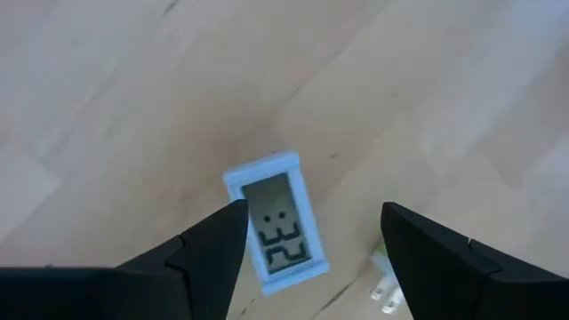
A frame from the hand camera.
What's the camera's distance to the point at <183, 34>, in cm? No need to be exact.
It's roughly 13 cm from the lens.

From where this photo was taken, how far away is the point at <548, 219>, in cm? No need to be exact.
I'd estimate 20 cm.

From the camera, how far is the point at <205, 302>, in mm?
I'd estimate 68 mm.

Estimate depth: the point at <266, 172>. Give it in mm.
The point at <266, 172> sits about 135 mm away.

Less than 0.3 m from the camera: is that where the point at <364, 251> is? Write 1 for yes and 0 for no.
1

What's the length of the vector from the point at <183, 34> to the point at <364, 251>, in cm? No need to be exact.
Straight line: 15 cm.

